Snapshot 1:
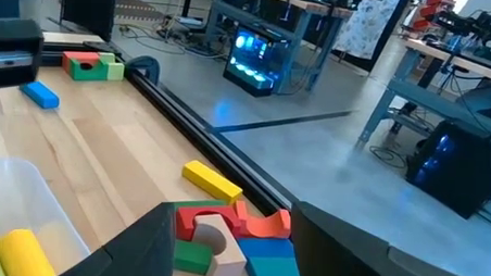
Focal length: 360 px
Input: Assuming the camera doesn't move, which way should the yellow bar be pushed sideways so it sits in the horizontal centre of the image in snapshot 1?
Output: Right
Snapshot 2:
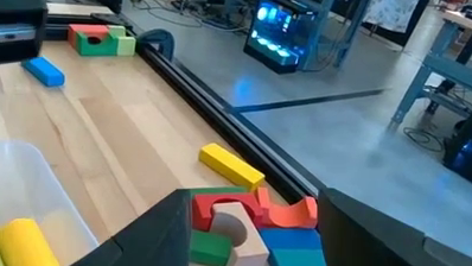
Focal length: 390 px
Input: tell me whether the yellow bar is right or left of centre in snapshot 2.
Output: Left
